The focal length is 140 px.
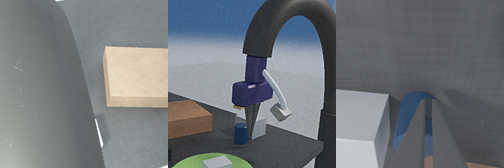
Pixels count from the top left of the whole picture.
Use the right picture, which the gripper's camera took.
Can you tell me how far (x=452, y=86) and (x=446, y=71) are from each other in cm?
2.0

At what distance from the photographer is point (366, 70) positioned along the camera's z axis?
0.431 ft

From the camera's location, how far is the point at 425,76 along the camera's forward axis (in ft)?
0.44

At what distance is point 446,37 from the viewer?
11.0 cm

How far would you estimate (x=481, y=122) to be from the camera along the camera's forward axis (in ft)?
0.57

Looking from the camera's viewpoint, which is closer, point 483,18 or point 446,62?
point 483,18

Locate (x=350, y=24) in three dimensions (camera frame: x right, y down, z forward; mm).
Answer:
(-51, -44, 107)

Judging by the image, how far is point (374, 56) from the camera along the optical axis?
0.401 feet

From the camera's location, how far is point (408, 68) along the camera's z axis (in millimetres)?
129

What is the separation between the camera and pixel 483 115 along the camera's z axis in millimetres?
164

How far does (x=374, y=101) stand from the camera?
139 millimetres

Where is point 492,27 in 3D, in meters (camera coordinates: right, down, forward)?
(0.054, -0.042, 0.103)

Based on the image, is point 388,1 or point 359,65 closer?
point 388,1

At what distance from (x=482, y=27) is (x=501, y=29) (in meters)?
0.01

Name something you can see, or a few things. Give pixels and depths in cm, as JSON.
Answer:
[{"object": "block", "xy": [351, 129], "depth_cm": 11.3}]

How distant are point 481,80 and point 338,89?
0.459ft

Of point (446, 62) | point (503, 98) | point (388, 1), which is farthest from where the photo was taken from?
point (503, 98)

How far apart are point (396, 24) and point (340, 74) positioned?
2.84 inches
